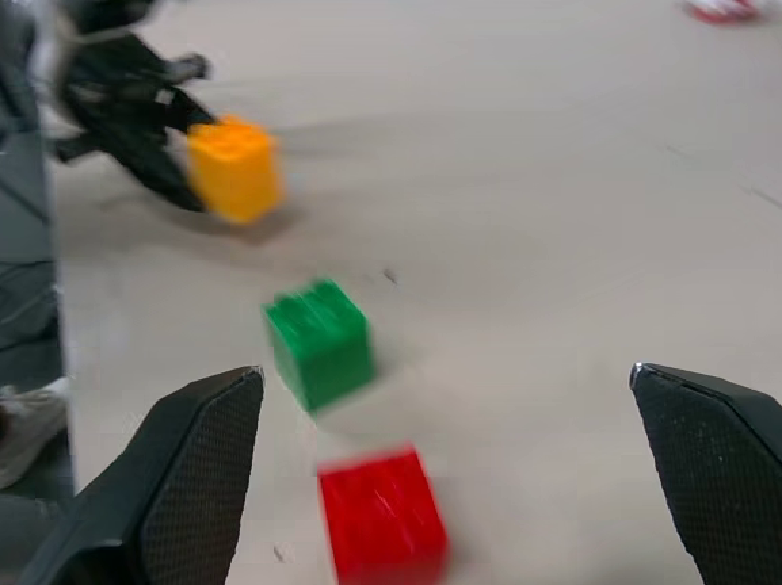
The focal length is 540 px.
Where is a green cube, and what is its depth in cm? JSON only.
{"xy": [319, 337], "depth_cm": 19.8}
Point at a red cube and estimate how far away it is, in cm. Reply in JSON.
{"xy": [380, 520], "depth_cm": 14.8}
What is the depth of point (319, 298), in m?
0.210
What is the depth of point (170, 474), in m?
0.063
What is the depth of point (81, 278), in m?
0.278
